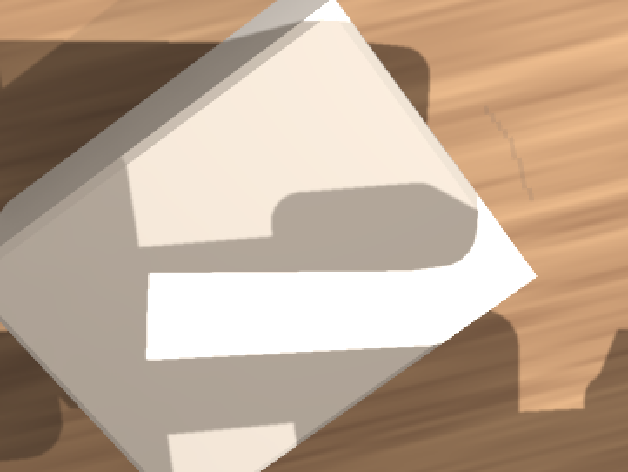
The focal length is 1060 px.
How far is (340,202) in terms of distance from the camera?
0.370ft

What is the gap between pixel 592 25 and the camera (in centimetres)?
13.5

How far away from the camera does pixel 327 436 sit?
0.153 meters

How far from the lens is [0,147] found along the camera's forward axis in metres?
0.135

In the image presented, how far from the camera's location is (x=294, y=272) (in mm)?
115

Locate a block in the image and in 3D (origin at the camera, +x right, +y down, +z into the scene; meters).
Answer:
[246,253], at (-0.007, 0.002, 0.114)
